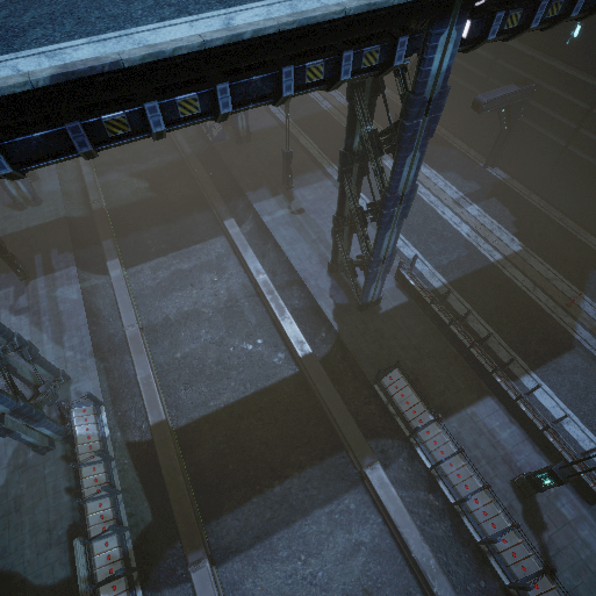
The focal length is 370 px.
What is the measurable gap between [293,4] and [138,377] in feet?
46.7

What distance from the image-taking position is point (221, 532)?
515 inches

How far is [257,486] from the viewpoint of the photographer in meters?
14.0

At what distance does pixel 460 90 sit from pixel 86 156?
24.1 meters

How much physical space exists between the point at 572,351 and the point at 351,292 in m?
9.40

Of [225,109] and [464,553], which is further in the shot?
[464,553]

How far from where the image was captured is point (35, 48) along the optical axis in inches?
216

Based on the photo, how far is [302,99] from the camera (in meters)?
28.3

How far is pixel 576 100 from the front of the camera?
18226 mm

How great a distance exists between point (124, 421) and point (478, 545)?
13.3 m

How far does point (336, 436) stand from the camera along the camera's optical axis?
15056 millimetres

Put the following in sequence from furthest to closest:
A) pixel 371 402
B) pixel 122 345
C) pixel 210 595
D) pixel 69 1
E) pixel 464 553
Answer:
pixel 122 345 > pixel 371 402 > pixel 464 553 > pixel 210 595 > pixel 69 1

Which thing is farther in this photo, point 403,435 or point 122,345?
point 122,345

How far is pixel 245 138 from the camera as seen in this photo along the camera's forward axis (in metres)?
24.7

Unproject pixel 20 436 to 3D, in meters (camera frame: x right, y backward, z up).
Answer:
(-9.20, -11.87, -4.57)

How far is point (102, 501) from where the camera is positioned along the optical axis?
12.2m

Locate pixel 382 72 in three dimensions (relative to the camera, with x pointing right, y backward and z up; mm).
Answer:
(1902, -8504, 5119)

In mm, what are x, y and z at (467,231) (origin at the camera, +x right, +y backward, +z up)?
(8930, -20155, 3519)

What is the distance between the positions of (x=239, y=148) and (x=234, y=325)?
13254mm

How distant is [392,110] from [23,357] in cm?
2700

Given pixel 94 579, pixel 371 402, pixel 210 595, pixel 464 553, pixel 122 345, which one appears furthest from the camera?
pixel 122 345

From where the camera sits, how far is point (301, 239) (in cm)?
1980

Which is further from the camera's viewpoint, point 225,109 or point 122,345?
point 122,345
